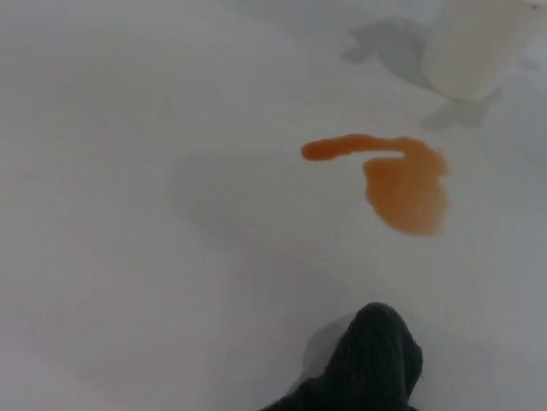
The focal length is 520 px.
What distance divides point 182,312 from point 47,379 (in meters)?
0.058

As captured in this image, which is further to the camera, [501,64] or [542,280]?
[501,64]

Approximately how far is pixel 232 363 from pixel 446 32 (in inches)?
9.37

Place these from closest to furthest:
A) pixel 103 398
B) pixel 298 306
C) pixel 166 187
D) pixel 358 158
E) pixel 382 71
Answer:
1. pixel 103 398
2. pixel 298 306
3. pixel 166 187
4. pixel 358 158
5. pixel 382 71

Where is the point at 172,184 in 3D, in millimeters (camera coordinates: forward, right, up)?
(270, -50, 12)

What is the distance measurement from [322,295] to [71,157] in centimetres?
14.5

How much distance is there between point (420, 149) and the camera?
0.318m

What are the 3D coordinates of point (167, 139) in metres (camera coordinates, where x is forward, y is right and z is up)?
(0.287, -0.055, 0.037)

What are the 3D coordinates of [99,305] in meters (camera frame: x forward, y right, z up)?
(0.225, -0.072, -0.042)

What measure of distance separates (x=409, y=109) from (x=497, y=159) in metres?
0.062

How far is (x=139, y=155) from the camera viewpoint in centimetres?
27.7

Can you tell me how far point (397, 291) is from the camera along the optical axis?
25.5 cm

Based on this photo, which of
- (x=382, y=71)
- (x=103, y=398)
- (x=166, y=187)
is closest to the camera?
(x=103, y=398)

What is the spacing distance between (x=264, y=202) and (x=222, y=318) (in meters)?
0.070

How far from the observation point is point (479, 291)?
0.866ft

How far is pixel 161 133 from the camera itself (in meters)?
0.289

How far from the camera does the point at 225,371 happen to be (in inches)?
8.56

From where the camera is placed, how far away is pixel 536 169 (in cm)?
32.7

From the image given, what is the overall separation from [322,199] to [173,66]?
0.420 feet

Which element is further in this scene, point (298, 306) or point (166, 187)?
point (166, 187)

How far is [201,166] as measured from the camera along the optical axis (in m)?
0.280

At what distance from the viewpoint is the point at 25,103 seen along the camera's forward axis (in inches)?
11.17

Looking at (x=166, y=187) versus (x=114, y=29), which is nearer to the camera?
(x=166, y=187)
